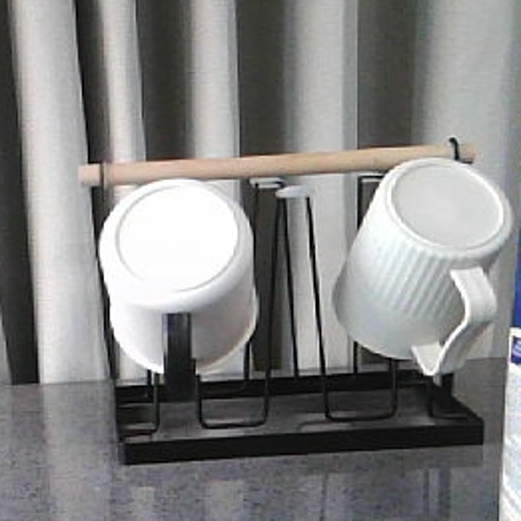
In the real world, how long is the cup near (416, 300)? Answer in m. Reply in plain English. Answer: The span of the cup near (416, 300) along its longest direction is 0.118 m.
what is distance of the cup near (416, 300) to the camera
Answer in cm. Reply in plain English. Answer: The camera sees the cup near (416, 300) at a depth of 55.3 cm.
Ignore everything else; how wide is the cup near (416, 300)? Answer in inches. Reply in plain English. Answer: The real width of the cup near (416, 300) is roughly 3.3 in.
